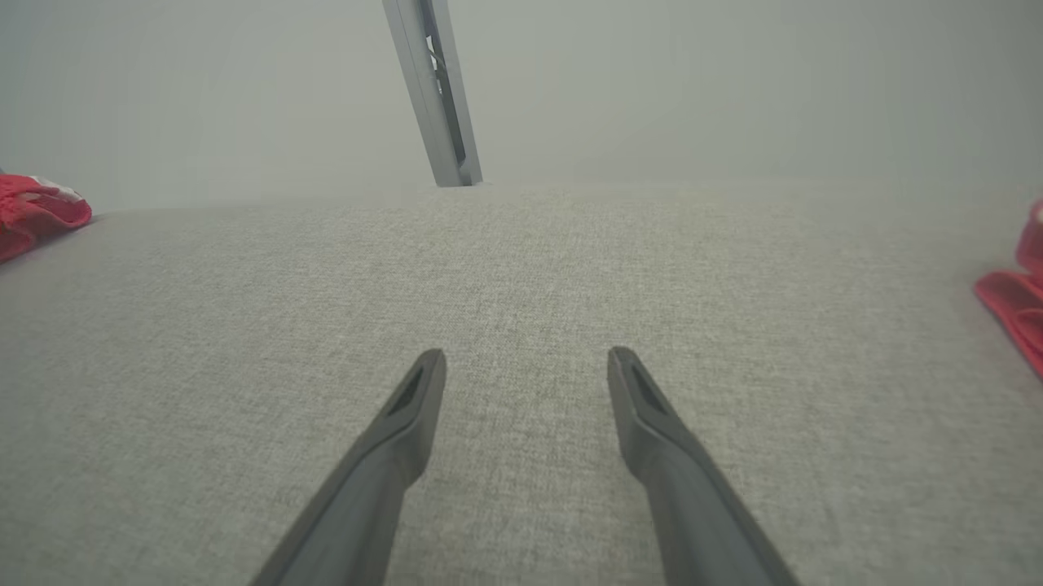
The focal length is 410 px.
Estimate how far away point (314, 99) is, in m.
0.560
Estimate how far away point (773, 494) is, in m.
0.090
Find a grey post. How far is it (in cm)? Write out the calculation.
Location: (436, 90)
Edge pixels: (409, 96), (463, 85)
Span in the image = sqrt((463 - 409)^2 + (96 - 85)^2) = 55 px
Physical span: about 7.5 cm
Distance from the camera = focal length * physical span / span in the image = 410 * 7.5 / 55 = 55.9 cm
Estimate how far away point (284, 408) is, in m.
0.130
